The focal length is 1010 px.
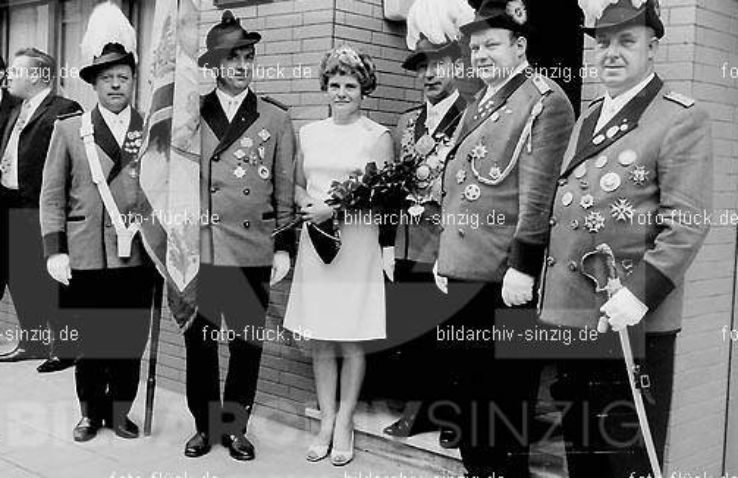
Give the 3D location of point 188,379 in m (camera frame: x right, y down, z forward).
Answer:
(-0.96, 0.75, 5.39)

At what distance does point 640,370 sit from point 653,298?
0.99 ft

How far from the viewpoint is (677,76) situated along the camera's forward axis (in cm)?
408

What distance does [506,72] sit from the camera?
4.37m

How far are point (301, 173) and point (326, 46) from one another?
793 millimetres

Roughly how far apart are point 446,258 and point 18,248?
13.4 feet

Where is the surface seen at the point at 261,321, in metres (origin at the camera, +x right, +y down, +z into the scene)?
(-0.58, 0.45, 5.52)

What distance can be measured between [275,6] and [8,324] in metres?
3.96

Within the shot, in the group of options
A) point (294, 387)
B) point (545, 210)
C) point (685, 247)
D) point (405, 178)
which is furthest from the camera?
point (294, 387)

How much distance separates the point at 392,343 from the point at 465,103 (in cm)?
139

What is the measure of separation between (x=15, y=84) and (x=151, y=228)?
2.76 m

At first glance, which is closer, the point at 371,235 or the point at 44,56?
the point at 371,235

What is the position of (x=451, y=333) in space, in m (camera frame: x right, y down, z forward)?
(0.39, 0.45, 4.83)

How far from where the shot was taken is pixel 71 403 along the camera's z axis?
20.5ft

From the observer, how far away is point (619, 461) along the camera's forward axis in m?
3.60

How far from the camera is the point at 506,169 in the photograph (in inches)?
168

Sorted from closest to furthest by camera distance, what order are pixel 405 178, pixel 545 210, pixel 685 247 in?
pixel 685 247, pixel 545 210, pixel 405 178

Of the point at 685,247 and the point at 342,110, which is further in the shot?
the point at 342,110

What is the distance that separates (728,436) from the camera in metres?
4.43

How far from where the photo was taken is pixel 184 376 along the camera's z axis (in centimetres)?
659

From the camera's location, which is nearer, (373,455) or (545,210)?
(545,210)

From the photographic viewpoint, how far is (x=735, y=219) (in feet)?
14.4

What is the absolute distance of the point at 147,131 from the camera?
5.10 metres
